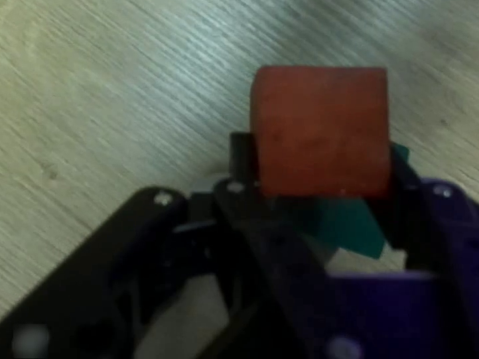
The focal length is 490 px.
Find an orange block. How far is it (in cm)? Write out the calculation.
Position in the image: (318, 112)
Opposite edges: (253, 132), (388, 132)
Apparent size = 388 - 253 = 135 px
True size ≈ 4.3 cm
Distance = focal length * true size / apparent size = 490 * 4.3 / 135 = 15.6 cm
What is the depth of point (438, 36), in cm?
28.1
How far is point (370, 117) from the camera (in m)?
0.156
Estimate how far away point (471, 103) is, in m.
0.276
